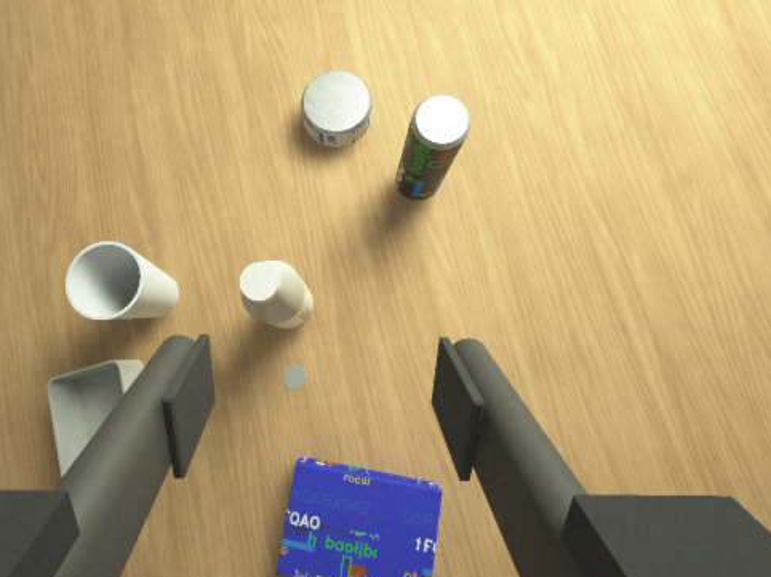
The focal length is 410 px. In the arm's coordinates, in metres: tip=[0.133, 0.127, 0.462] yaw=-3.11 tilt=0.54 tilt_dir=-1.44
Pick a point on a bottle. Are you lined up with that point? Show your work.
Bottle: pixel (266, 288)
Where the gripper would land: (343, 354)
Gap right in the image: about -0.057 m
Gap up in the image: about 0.051 m
Image right, in the arm's axes = (cos(yaw), sin(yaw)) = (cos(-3.11), sin(-3.11)) = (-1.000, -0.032)
Image up, in the arm's axes = (-sin(yaw), cos(yaw)) = (0.032, -1.000)
Move = gap right * image right + gap up * image up = -0.057 * (-1.000, -0.032) + 0.051 * (0.032, -1.000) = (0.059, -0.049) m
Goal = tip + move = (0.133, 0.127) + (0.059, -0.049) = (0.192, 0.078) m
Distance to move = sqrt(0.059^2 + (-0.049)^2) = 0.077 m
Lined up (within 0.02 m)? 0.077 >= 0.02, so no
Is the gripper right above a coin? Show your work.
Coin: pixel (295, 376)
Where the gripper would land: (343, 354)
Gap right in the image: about -0.055 m
Gap up in the image: about -0.024 m
Image right, in the arm's axes = (cos(yaw), sin(yaw)) = (cos(-3.11), sin(-3.11)) = (-1.000, -0.032)
Image up, in the arm's axes = (-sin(yaw), cos(yaw)) = (0.032, -1.000)
Move = gap right * image right + gap up * image up = -0.055 * (-1.000, -0.032) + (-0.024) * (0.032, -1.000) = (0.054, 0.026) m
Goal = tip + move = (0.133, 0.127) + (0.054, 0.026) = (0.187, 0.153) m
Distance to move = sqrt(0.054^2 + 0.026^2) = 0.060 m
Lined up (within 0.02 m)? 0.060 >= 0.02, so no
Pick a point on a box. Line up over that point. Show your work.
Box: pixel (360, 531)
Where the gripper would land: (343, 354)
Gap right in the image: about 0.018 m
Gap up in the image: about -0.172 m
Image right, in the arm's axes = (cos(yaw), sin(yaw)) = (cos(-3.11), sin(-3.11)) = (-1.000, -0.032)
Image up, in the arm's axes = (-sin(yaw), cos(yaw)) = (0.032, -1.000)
Move = gap right * image right + gap up * image up = 0.018 * (-1.000, -0.032) + (-0.172) * (0.032, -1.000) = (-0.024, 0.171) m
Goal = tip + move = (0.133, 0.127) + (-0.024, 0.171) = (0.109, 0.298) m
Distance to move = sqrt((-0.024)^2 + 0.171^2) = 0.173 m
Lined up to begin with (within 0.02 m)? 0.173 >= 0.02, so no
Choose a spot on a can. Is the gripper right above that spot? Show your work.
Can: pixel (431, 146)
Where the gripper would land: (343, 354)
Gap right in the image: about 0.078 m
Gap up in the image: about 0.184 m
Image right, in the arm's axes = (cos(yaw), sin(yaw)) = (cos(-3.11), sin(-3.11)) = (-1.000, -0.032)
Image up, in the arm's axes = (-sin(yaw), cos(yaw)) = (0.032, -1.000)
Move = gap right * image right + gap up * image up = 0.078 * (-1.000, -0.032) + 0.184 * (0.032, -1.000) = (-0.072, -0.186) m
Goal = tip + move = (0.133, 0.127) + (-0.072, -0.186) = (0.061, -0.059) m
Distance to move = sqrt((-0.072)^2 + (-0.186)^2) = 0.199 m
Lined up (within 0.02 m)? 0.199 >= 0.02, so no
